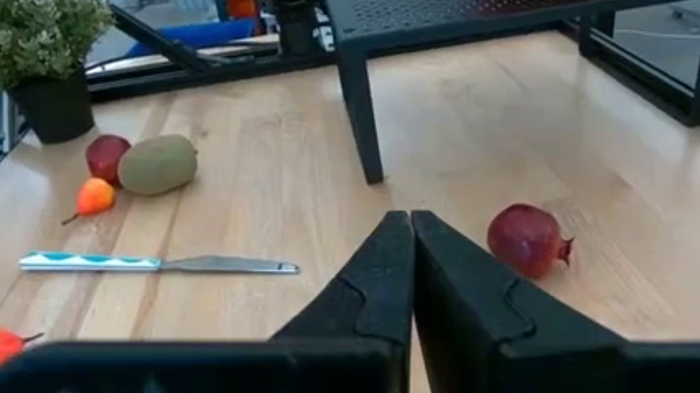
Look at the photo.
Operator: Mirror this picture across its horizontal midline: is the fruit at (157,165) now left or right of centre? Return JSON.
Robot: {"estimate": "left"}
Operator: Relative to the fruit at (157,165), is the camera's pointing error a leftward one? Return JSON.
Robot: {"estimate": "no"}
